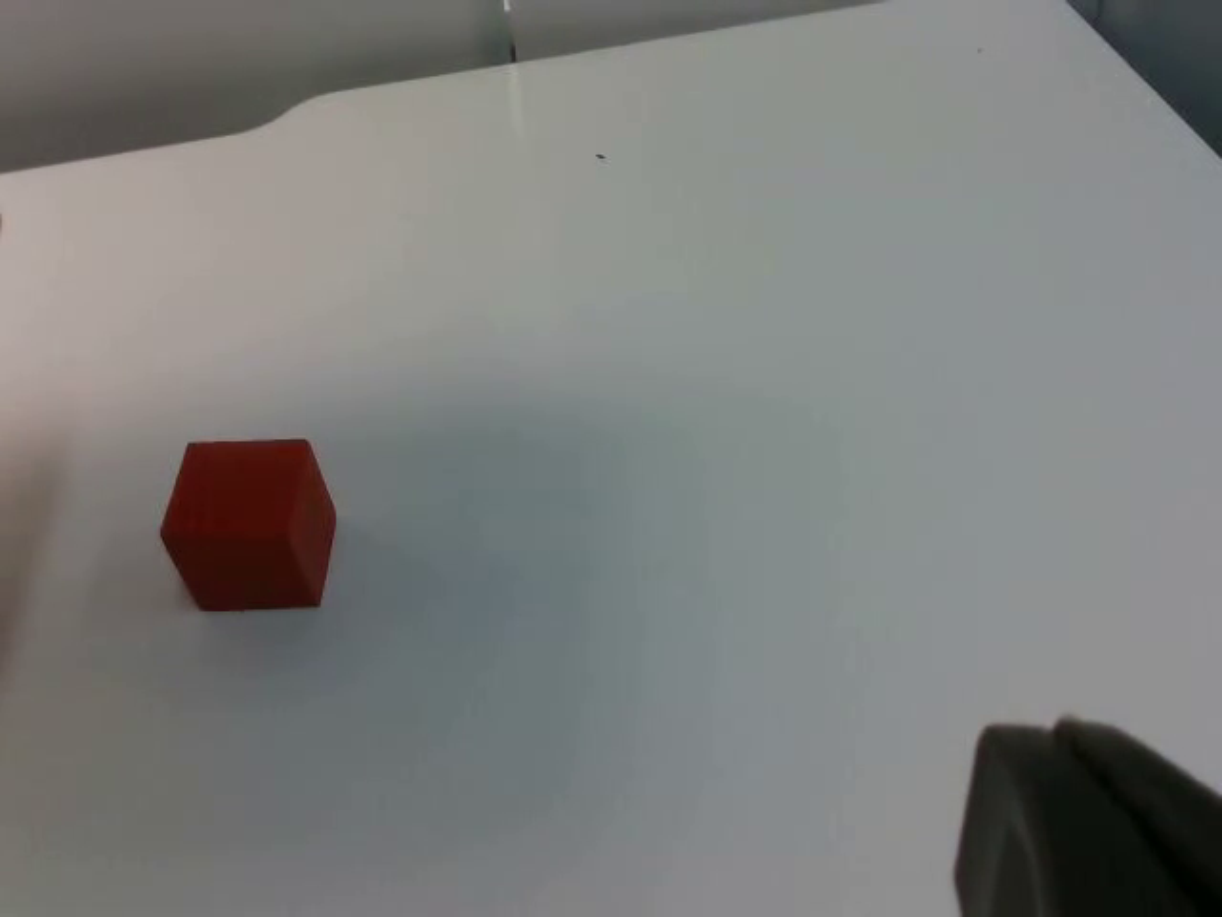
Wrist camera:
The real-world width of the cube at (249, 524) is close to 74 millimetres.
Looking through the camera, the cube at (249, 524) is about 446 millimetres away.
